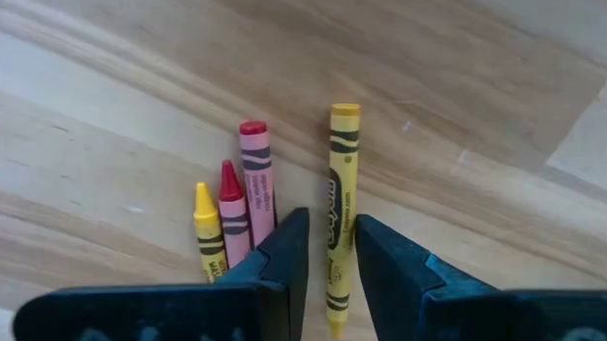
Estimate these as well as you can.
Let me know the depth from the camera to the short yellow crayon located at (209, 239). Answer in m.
0.105 m.
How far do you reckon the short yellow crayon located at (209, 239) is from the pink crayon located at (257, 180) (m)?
0.026 m.
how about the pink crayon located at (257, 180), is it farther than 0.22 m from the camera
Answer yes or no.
No.
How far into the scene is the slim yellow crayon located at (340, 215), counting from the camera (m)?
0.103 m.
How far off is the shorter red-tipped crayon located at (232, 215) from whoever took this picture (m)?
0.101 m.
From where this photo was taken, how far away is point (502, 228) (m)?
0.113 m.
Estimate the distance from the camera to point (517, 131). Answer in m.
0.099 m.
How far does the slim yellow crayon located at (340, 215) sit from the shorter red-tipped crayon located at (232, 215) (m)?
0.034 m.
